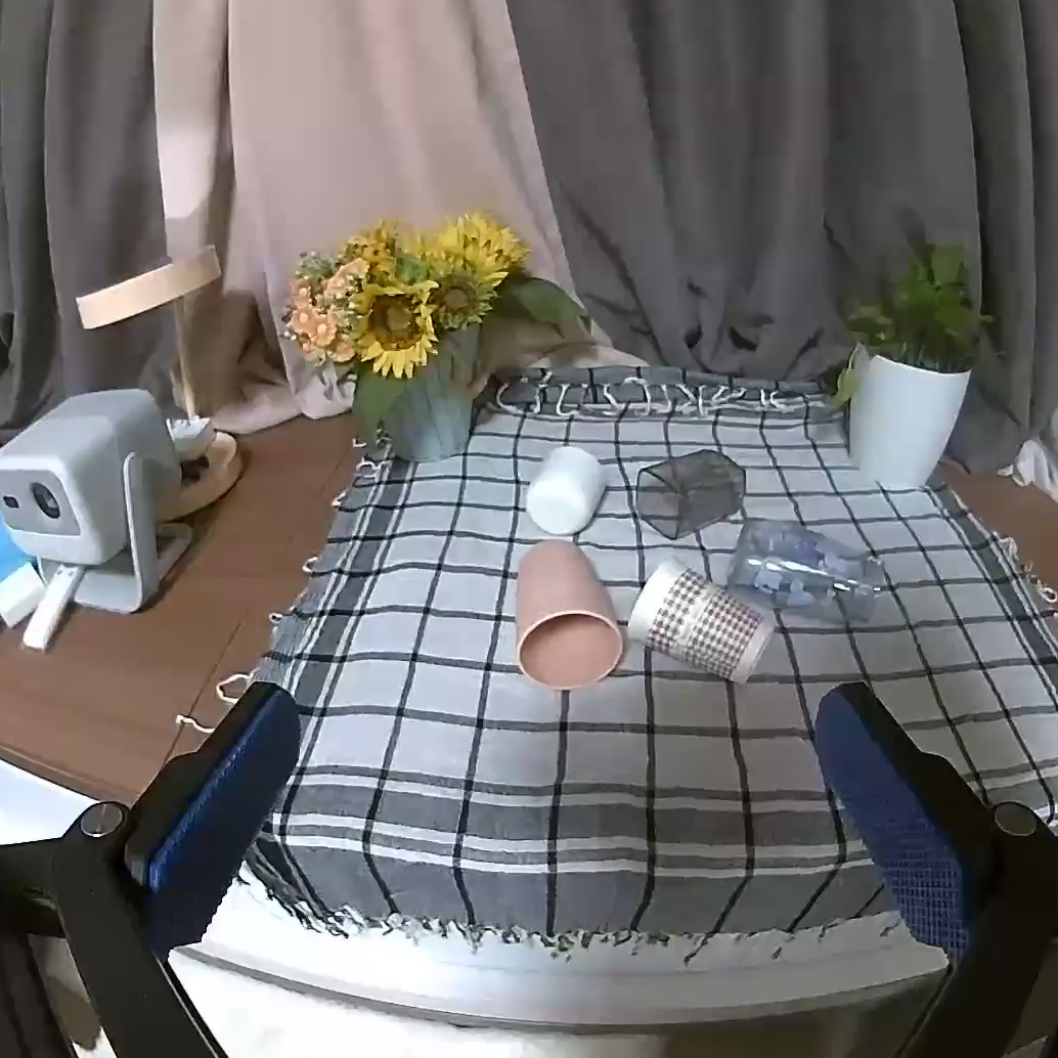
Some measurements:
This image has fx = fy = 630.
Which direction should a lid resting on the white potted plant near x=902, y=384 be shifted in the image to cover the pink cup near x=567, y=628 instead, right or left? left
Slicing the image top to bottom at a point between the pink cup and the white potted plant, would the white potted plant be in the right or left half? right
